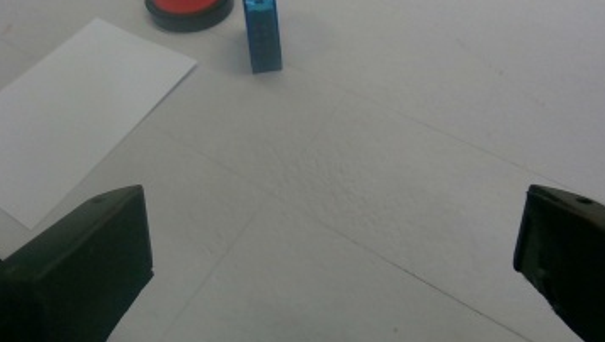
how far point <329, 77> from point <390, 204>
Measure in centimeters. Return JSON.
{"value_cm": 10.2}
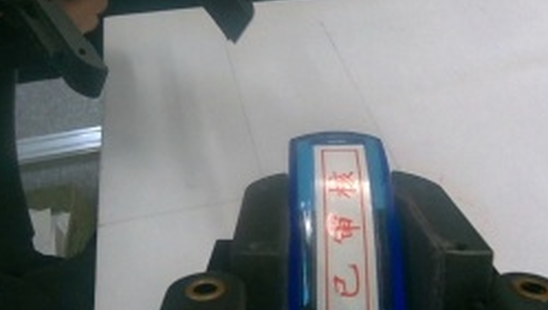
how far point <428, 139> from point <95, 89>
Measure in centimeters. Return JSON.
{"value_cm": 22.8}
